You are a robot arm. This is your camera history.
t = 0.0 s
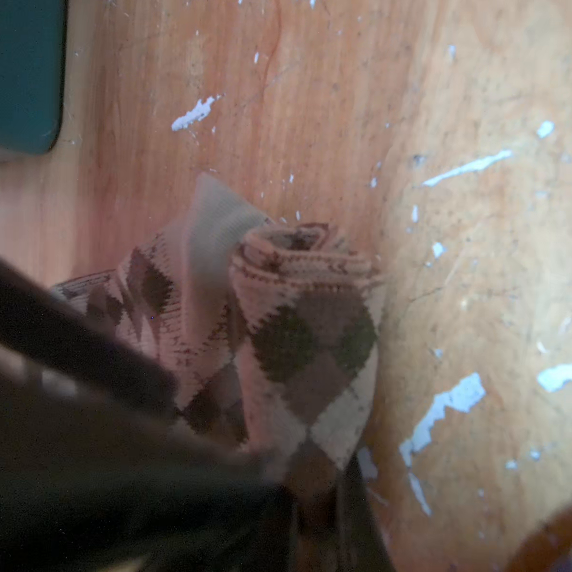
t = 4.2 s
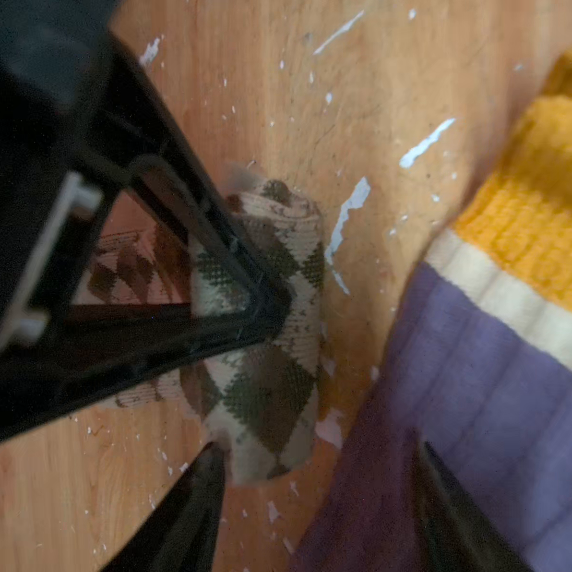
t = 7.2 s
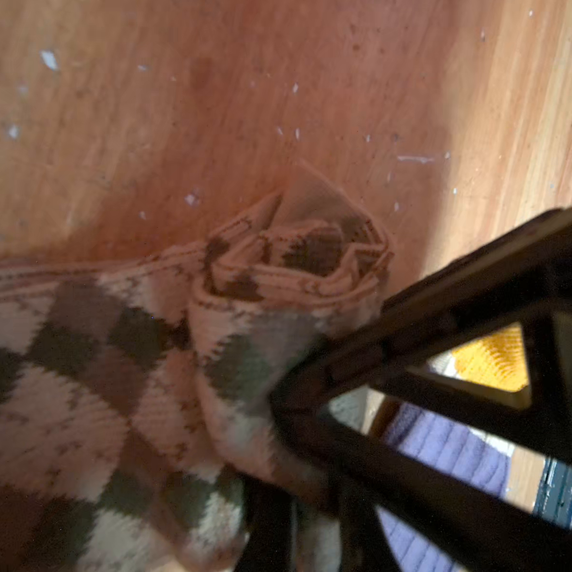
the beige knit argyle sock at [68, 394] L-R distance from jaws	5 cm to the left
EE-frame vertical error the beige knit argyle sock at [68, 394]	3 cm up
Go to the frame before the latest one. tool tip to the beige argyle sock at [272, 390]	2 cm
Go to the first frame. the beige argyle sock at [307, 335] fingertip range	5 cm
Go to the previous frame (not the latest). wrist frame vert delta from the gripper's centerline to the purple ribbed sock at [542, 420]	2 cm up
